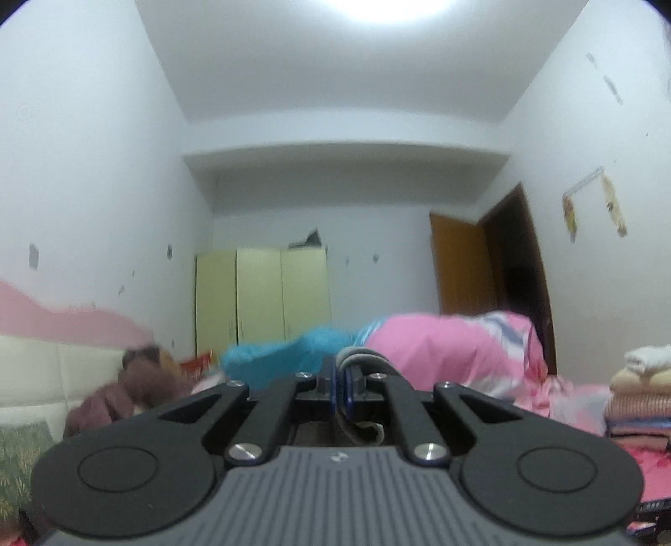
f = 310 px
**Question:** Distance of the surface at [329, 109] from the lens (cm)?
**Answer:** around 244.4 centimetres

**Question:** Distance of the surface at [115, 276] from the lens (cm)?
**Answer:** around 136.3 centimetres

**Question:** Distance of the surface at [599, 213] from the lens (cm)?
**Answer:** around 141.9 centimetres

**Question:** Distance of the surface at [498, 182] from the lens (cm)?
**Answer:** around 262.9 centimetres

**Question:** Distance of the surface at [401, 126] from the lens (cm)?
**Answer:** around 243.8 centimetres

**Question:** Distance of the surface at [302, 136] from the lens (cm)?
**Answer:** around 239.3 centimetres

